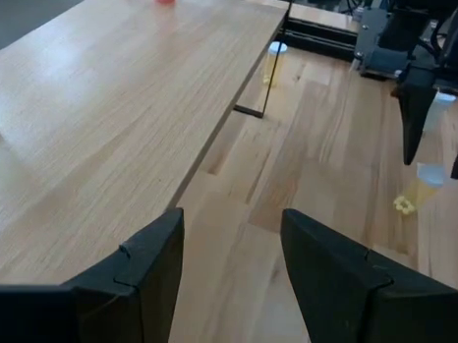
Q: how far ahead of the gripper tips is the upright yellow bottle at pixel (425, 190) along its axis
Report lengths in inches. Leave out the unit.
A: 7.6
Q: How far sideways must you move the gripper to be aligned with the upright yellow bottle at pixel (425, 190), in inches? Leave out the unit. Use signs: + is right.
A: +8.1
